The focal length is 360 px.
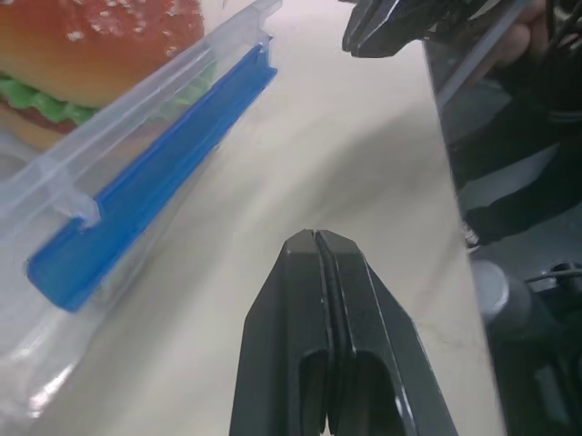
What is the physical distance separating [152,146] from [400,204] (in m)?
0.159

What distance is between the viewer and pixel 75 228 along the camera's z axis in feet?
0.330

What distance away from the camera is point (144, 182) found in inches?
4.58

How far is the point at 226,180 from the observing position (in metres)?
0.204

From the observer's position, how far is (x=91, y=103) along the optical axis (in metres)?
0.149

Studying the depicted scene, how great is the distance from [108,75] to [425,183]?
197 mm

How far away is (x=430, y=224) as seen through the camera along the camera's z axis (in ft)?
0.732

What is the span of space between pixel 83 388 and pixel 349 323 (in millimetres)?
119

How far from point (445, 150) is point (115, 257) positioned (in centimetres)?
25.3

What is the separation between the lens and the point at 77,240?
3.98 inches

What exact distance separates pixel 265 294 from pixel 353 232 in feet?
0.469

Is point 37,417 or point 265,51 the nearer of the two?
point 37,417

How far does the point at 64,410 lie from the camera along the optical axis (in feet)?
0.411

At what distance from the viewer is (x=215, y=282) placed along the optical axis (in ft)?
0.547

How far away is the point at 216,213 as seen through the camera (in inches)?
7.44

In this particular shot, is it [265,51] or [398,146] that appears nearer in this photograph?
[265,51]

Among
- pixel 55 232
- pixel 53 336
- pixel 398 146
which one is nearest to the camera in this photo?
pixel 55 232

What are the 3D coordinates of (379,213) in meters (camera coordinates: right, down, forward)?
(0.054, -0.004, 0.219)

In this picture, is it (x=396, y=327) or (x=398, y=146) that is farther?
(x=398, y=146)

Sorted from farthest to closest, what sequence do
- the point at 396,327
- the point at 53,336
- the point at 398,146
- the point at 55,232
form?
the point at 398,146 → the point at 53,336 → the point at 55,232 → the point at 396,327

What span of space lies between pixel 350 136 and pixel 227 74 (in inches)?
4.85

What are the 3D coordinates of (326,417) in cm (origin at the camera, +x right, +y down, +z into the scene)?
(0.7, 3.7, 6.6)

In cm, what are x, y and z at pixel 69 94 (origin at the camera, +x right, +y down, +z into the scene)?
(-9.0, -5.1, 14.4)
